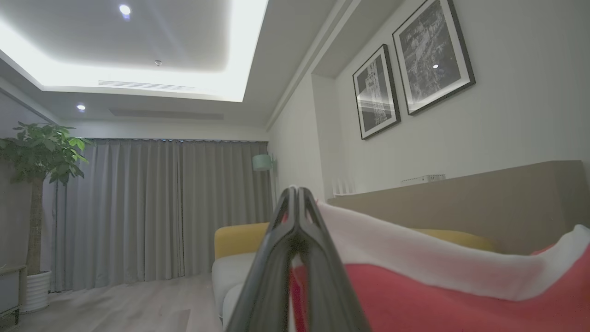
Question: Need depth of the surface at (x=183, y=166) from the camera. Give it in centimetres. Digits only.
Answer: 350.9

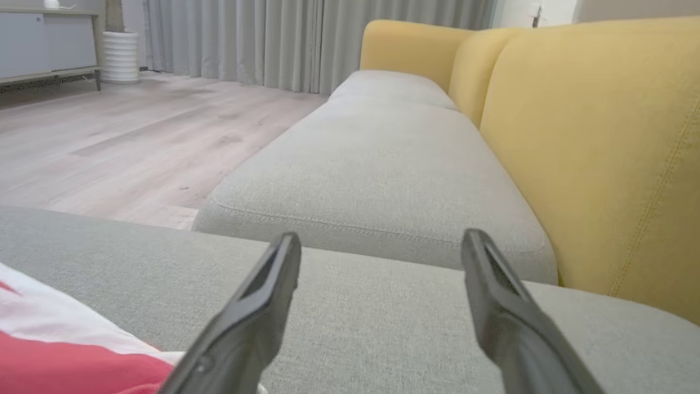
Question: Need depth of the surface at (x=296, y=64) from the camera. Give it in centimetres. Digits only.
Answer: 364.2

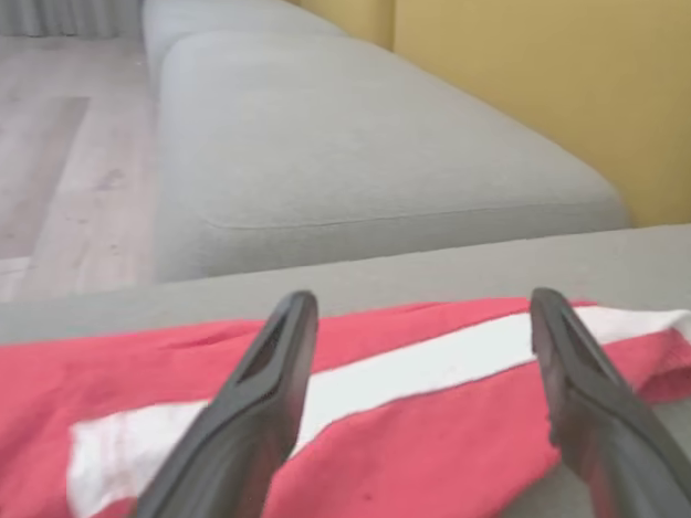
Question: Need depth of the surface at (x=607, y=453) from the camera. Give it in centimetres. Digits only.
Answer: 6.9

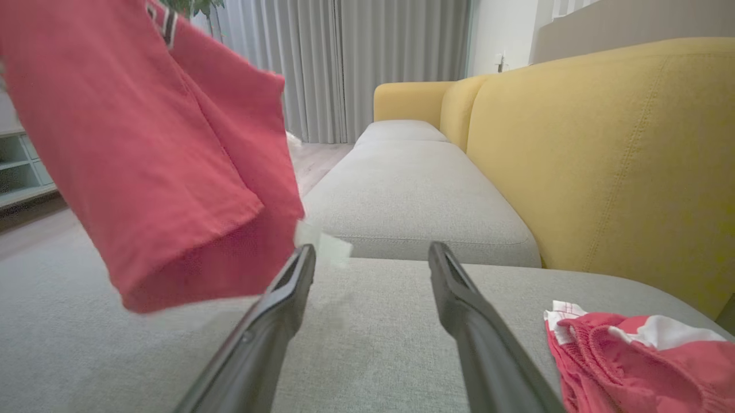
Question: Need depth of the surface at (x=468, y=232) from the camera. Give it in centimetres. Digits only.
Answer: 54.8

